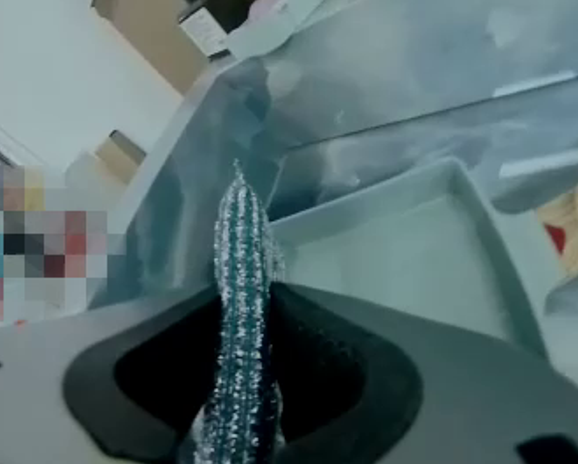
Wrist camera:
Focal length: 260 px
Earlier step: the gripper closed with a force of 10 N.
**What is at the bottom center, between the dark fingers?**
It is a long, sparkly item with silver and dark teal stripes, tapering to a point at the top.

**Can you tell if the point seen at (415, 253) is closer to the camera than the scrubber seen at (236, 294)?**
Nope

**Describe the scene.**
A gripper with dark fingers holds a glittery striped item in front of a translucent plastic container. A shallow pale green tray is to the right, and cardboard and other clutter can be seen at the upper left. Part of the left side is pixelated.

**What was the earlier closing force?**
10 N

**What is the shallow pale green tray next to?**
It is next to the wall of a translucent, bluish plastic container.

**What distance separates the scrubber seen at (236, 294) from the point seen at (415, 253)?**
Approximately 137 millimetres

